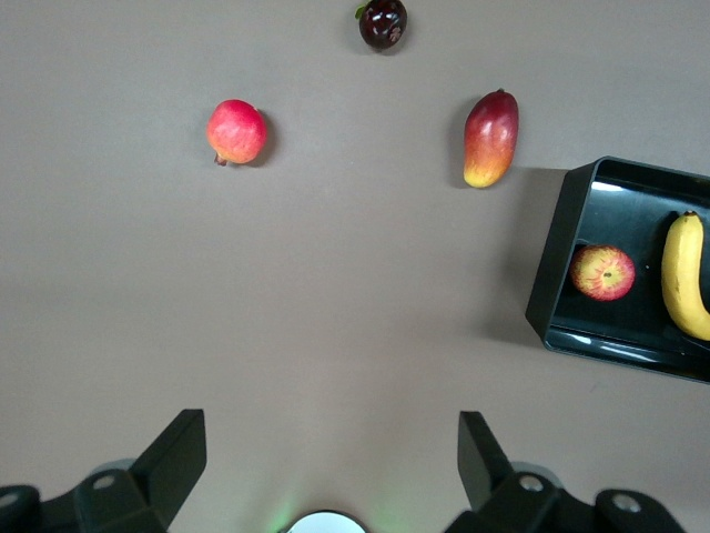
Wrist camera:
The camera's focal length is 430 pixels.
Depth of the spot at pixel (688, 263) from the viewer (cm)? About 57.0 centimetres.
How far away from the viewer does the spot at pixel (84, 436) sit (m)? About 0.713 metres.
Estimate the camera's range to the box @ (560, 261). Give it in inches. About 21.3 inches.
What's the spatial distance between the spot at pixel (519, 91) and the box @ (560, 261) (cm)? About 23.8 centimetres.
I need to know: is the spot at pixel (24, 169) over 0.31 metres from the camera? Yes.
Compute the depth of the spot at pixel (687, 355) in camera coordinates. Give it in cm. About 63.5 centimetres.
